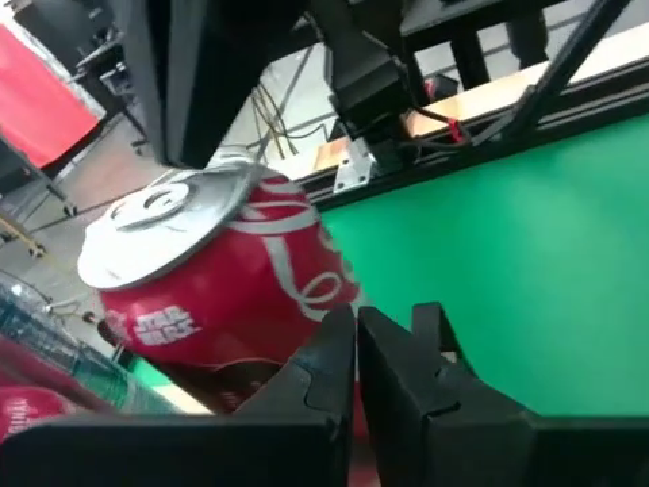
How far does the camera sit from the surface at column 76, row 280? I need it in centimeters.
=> 298.6 cm
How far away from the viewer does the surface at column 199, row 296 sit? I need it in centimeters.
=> 10.5 cm
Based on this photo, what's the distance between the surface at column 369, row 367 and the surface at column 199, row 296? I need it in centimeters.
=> 4.5 cm
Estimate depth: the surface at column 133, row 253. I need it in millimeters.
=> 110 mm
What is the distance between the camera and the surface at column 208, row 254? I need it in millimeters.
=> 106 mm
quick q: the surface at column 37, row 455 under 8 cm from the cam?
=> yes
